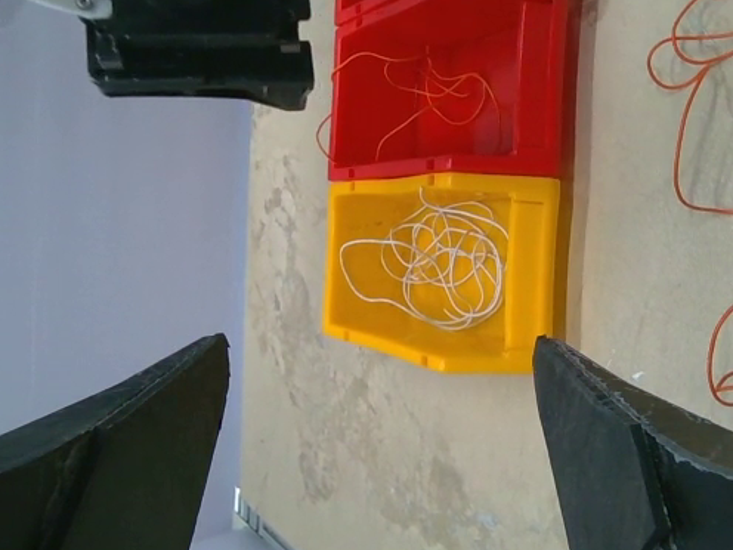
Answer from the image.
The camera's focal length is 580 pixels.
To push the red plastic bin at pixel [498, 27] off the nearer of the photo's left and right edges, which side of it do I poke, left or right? Left
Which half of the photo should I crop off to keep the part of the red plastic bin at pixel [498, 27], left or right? Left
